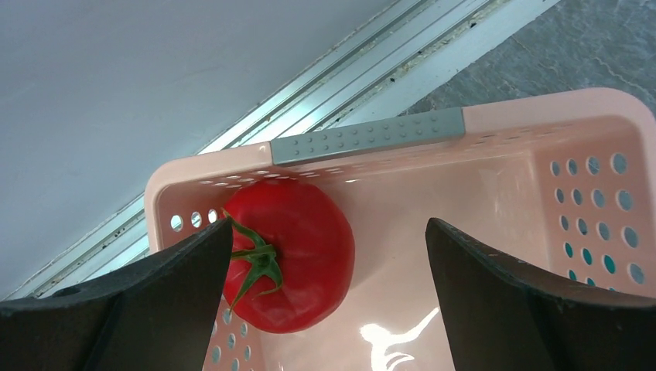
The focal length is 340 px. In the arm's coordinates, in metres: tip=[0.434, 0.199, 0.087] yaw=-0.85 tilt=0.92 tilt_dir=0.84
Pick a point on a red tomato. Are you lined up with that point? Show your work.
Red tomato: pixel (298, 256)
Where the gripper would land if it went straight down: (334, 225)
Error right in the picture ≈ -0.016 m
Error up in the picture ≈ -0.014 m
Picture right, in the arm's axes = (cos(yaw), sin(yaw)) = (cos(-0.85), sin(-0.85)) = (0.660, -0.751)
Picture up, in the arm's axes = (-sin(yaw), cos(yaw)) = (0.751, 0.660)
Move = error right × picture right + error up × picture up = -0.016 × (0.660, -0.751) + (-0.014) × (0.751, 0.660) = (-0.021, 0.003) m
New position = tip + move = (0.434, 0.199) + (-0.021, 0.003) = (0.413, 0.202) m
Distance to move = √((-0.021)² + 0.003²) = 0.021 m
Lined up (within 0.02 m)? 0.021 ≥ 0.02, so no
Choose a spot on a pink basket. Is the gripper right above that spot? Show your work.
Pink basket: pixel (541, 201)
Where the gripper would land if it went straight down: (334, 225)
Error right in the picture ≈ 0.114 m
Error up in the picture ≈ 0.012 m
Picture right, in the arm's axes = (cos(yaw), sin(yaw)) = (cos(-0.85), sin(-0.85)) = (0.660, -0.751)
Picture up, in the arm's axes = (-sin(yaw), cos(yaw)) = (0.751, 0.660)
Move = error right × picture right + error up × picture up = 0.114 × (0.660, -0.751) + 0.012 × (0.751, 0.660) = (0.084, -0.078) m
New position = tip + move = (0.434, 0.199) + (0.084, -0.078) = (0.518, 0.121) m
Distance to move = √(0.084² + (-0.078)²) = 0.115 m
Lined up (within 0.02 m)? 0.115 ≥ 0.02, so no
